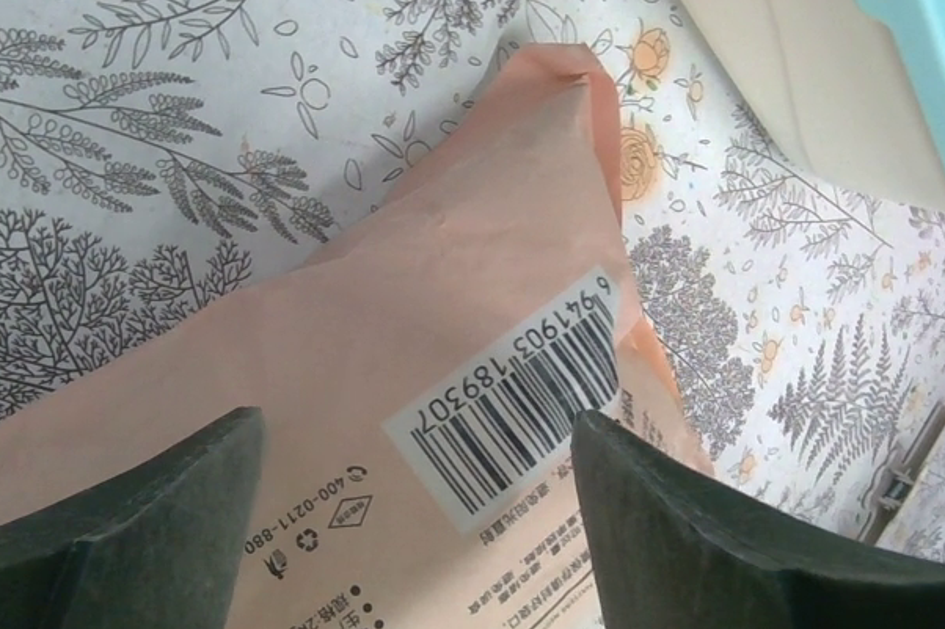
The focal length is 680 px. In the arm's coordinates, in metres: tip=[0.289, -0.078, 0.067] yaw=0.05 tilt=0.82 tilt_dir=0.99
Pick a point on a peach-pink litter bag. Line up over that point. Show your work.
Peach-pink litter bag: pixel (413, 353)
Going straight down, the gripper lands at: (414, 418)
Error right in the image ≈ 0.005 m
Error up in the image ≈ 0.013 m
Image right, in the arm's axes = (cos(yaw), sin(yaw)) = (cos(0.05), sin(0.05)) = (0.999, 0.050)
Image up, in the arm's axes = (-sin(yaw), cos(yaw)) = (-0.050, 0.999)
Move = error right · image right + error up · image up = 0.005 · (0.999, 0.050) + 0.013 · (-0.050, 0.999) = (0.004, 0.013) m
Target = tip + move = (0.289, -0.078) + (0.004, 0.013) = (0.293, -0.065) m
Distance to move = √(0.004² + 0.013²) = 0.014 m
Lined up to begin with (within 0.02 m)? 0.014 < 0.02, so yes
